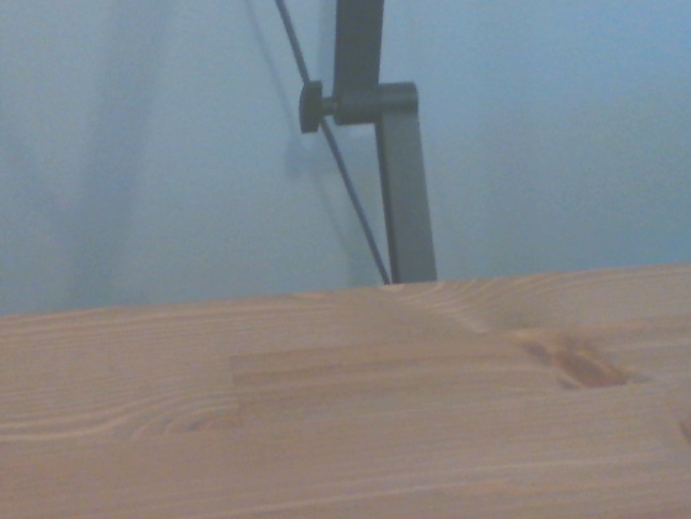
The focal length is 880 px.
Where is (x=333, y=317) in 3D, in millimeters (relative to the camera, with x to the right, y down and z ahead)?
(-6, 30, 456)

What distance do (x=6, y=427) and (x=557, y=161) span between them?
635 mm

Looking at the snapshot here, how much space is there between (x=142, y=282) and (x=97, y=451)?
50.1 centimetres

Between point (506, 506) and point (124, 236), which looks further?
point (124, 236)

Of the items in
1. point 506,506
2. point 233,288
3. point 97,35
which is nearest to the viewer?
point 506,506

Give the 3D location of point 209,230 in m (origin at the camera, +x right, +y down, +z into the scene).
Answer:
(-0.130, -0.028, 0.843)

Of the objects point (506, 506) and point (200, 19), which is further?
point (200, 19)

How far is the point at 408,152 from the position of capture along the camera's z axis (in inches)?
22.82

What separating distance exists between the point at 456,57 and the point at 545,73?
3.53 inches

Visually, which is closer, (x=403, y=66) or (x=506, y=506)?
(x=506, y=506)

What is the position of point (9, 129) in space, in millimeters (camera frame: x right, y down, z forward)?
(-278, -108, 732)

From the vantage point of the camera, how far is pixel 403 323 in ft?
1.511

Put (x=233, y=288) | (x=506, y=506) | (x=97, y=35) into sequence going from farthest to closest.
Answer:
1. (x=233, y=288)
2. (x=97, y=35)
3. (x=506, y=506)

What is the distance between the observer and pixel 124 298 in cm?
86.9

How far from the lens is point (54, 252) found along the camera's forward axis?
818mm

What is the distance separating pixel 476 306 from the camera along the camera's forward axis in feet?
1.563

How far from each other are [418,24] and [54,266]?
0.400 metres

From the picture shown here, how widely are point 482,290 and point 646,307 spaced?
8.9 cm

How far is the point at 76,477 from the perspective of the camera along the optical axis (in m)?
0.365

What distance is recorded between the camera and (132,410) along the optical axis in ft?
1.291

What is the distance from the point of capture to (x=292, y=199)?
0.841 m

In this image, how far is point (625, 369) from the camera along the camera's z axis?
0.452m

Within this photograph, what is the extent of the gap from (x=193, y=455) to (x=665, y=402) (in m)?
0.230
